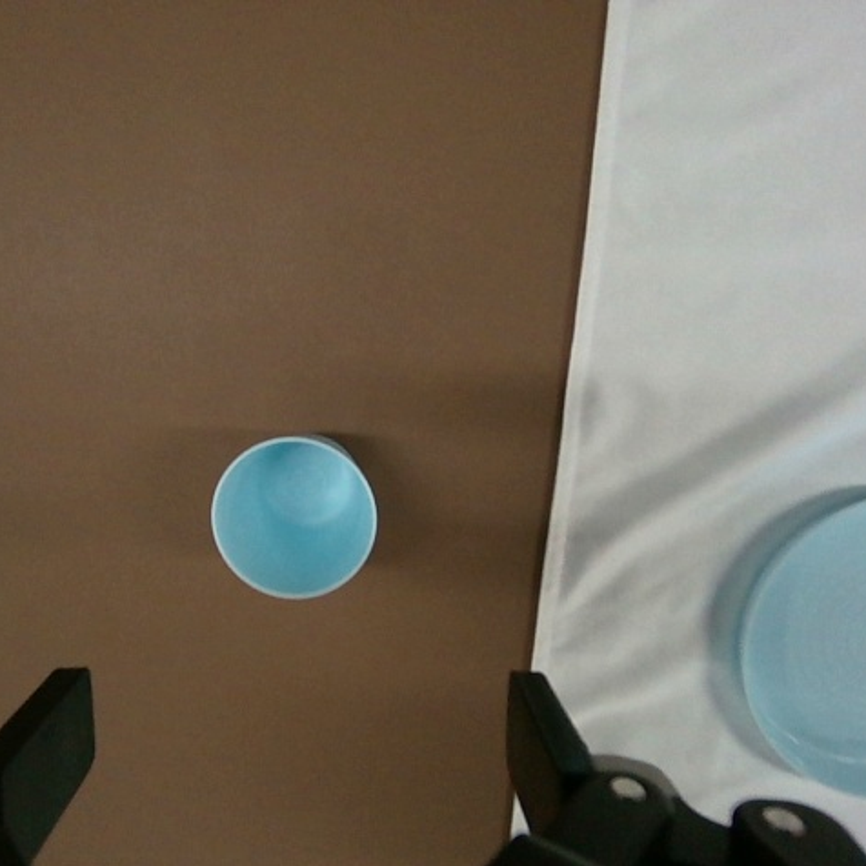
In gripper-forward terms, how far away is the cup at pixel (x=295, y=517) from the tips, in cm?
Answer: 23.9 cm.
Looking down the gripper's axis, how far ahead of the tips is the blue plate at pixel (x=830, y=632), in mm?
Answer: 237 mm.
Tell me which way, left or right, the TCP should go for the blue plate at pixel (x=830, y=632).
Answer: Right.
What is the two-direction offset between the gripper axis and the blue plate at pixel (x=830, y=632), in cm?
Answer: 29.2 cm to the right, 6.8 cm down.
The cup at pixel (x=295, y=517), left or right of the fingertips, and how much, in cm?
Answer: 1.8 cm to the left.
